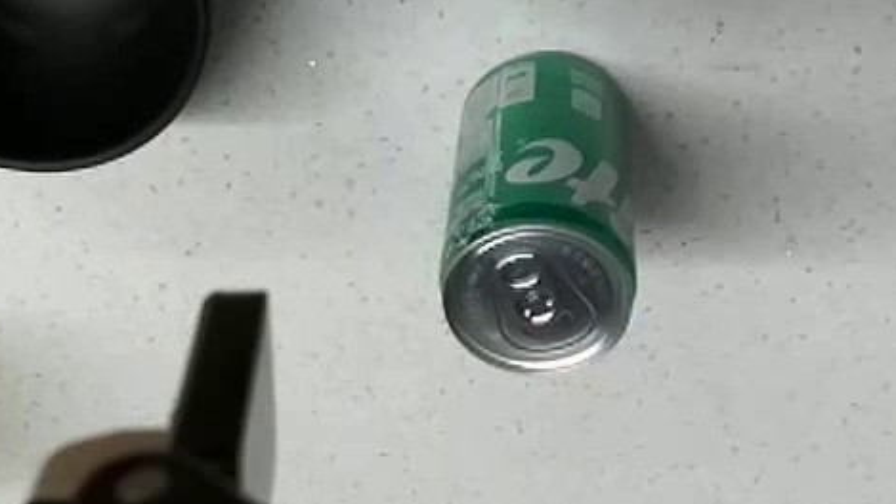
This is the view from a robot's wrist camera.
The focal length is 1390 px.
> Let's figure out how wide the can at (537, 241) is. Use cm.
5.2 cm.
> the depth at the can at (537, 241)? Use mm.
387 mm.
